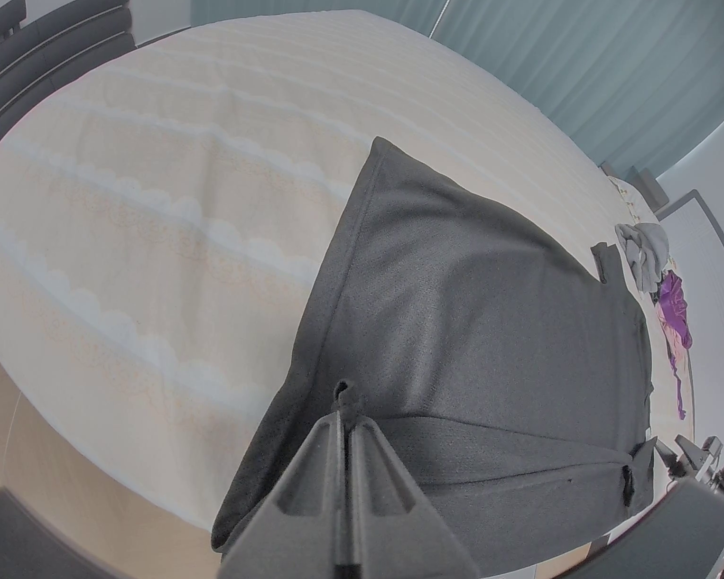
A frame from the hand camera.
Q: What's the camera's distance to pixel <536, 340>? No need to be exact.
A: ~18 cm
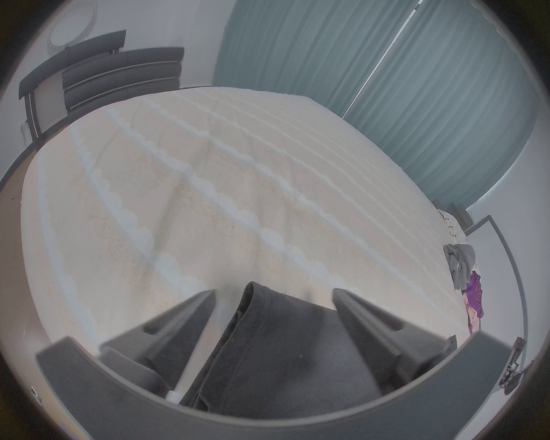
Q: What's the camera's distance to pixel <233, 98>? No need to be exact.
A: ~33 cm
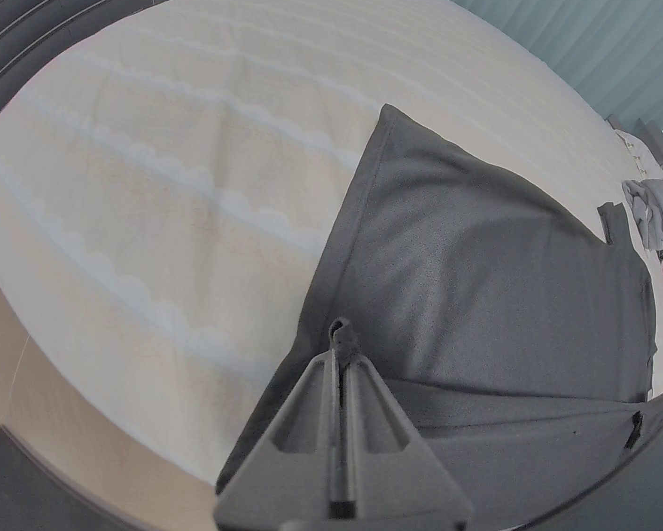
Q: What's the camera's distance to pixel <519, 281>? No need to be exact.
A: ~17 cm
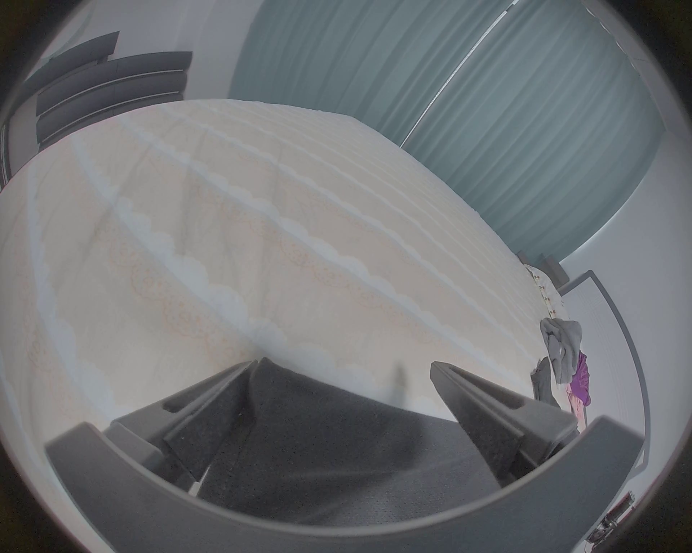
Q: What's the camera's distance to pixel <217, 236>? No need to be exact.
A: ~10 cm
